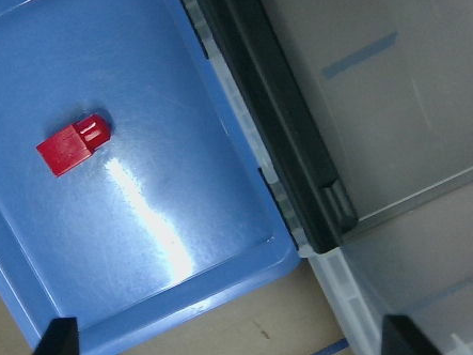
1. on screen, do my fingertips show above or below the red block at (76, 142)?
The fingertips appear below the red block at (76, 142) in the image.
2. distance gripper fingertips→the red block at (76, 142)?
About 27.9 centimeters straight-line.
